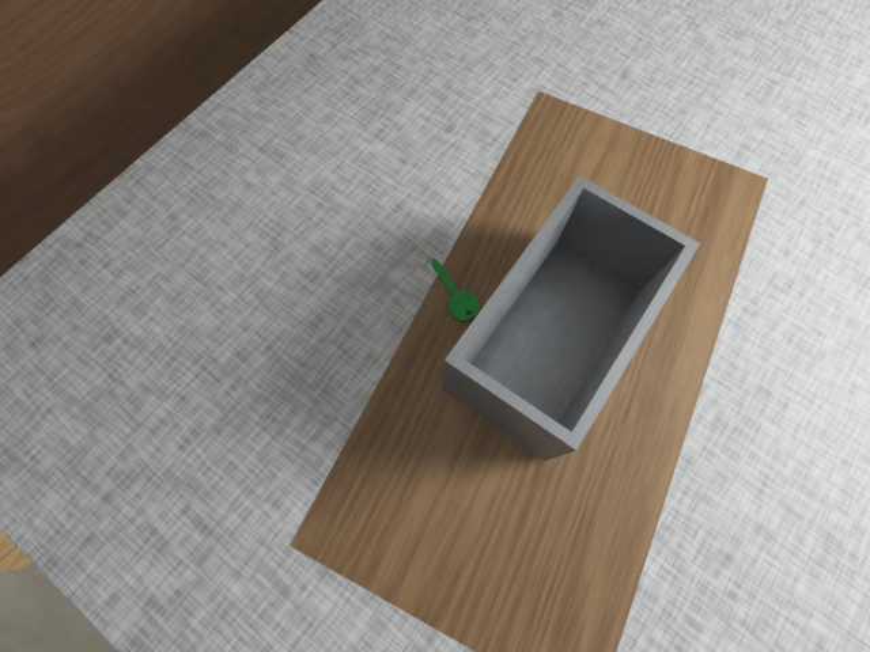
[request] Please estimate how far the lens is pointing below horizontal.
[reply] 71 deg
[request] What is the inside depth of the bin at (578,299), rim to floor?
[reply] 6.9 cm
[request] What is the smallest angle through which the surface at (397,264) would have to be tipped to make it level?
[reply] 0 deg
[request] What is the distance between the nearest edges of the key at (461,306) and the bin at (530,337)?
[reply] 1.1 cm
